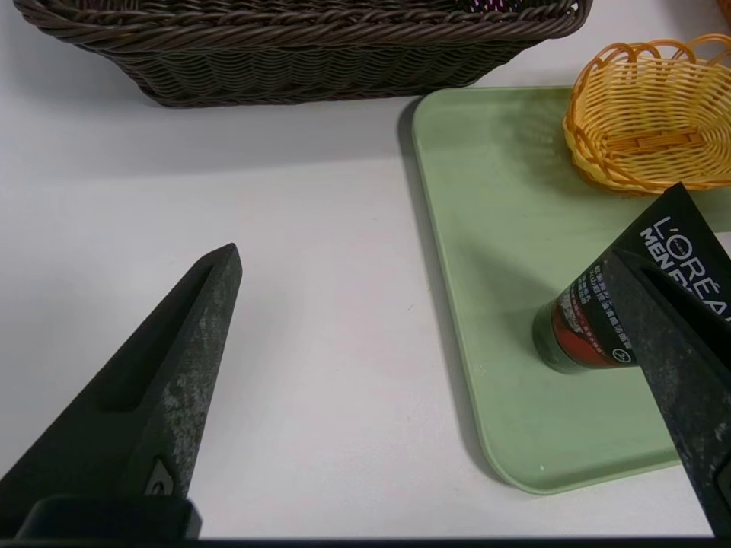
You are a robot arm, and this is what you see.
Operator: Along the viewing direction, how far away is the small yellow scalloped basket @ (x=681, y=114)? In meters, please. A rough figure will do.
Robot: around 0.36 meters
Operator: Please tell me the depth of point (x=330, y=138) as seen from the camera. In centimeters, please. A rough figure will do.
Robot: around 34 centimeters
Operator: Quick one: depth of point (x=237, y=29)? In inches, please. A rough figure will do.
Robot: around 9 inches
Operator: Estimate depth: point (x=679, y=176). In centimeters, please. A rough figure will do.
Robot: around 34 centimeters
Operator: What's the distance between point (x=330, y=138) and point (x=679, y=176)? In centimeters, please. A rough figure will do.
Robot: around 25 centimeters
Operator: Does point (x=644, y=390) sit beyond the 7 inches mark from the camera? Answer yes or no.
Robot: yes
